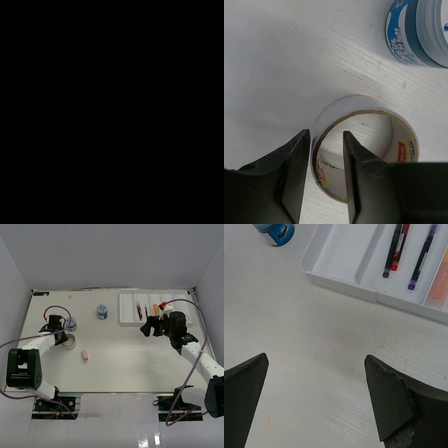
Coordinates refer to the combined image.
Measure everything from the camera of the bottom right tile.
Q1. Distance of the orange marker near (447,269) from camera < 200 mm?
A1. no

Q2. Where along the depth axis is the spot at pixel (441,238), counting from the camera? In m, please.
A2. The depth is 0.286 m.

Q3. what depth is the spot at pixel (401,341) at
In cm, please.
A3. Close to 27.7 cm.

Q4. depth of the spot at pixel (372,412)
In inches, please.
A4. The spot at pixel (372,412) sits about 10.5 in away.

